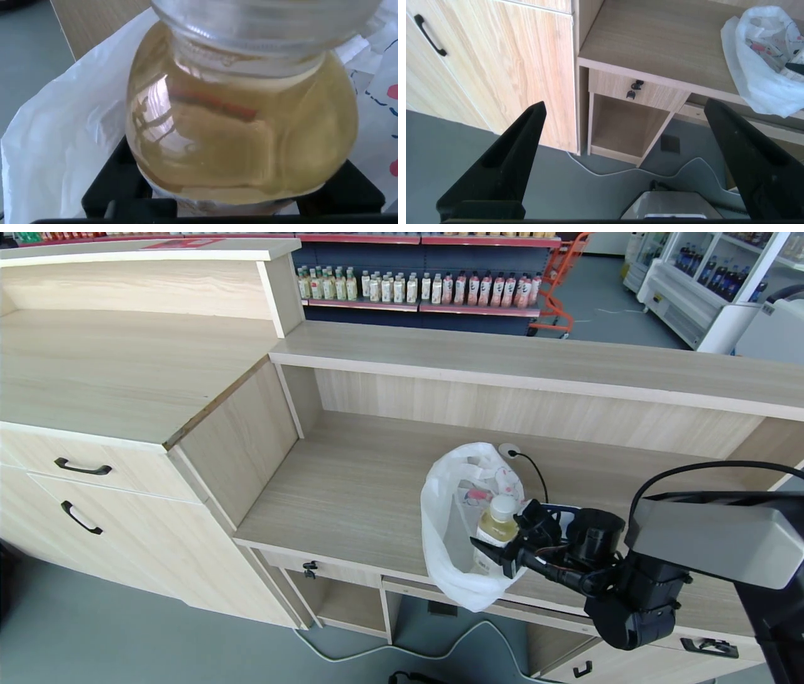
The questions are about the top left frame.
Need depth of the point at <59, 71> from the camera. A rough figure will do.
1.23 m

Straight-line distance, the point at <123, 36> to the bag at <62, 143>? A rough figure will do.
0.11 m

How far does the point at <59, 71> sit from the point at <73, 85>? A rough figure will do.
1.31 m

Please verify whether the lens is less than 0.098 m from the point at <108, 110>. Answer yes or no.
No

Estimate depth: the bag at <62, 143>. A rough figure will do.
0.17 m

